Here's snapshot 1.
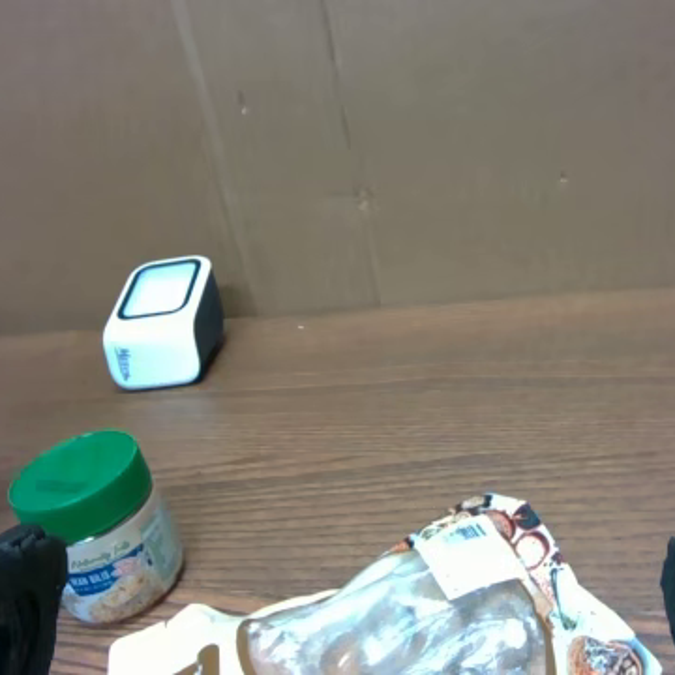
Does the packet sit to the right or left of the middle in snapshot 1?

Right.

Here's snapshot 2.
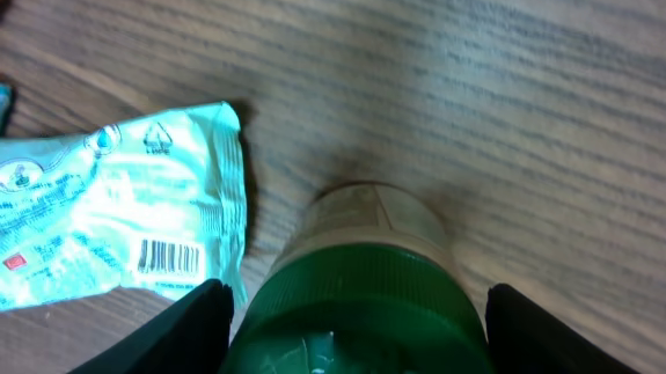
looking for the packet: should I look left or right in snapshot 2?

Left.

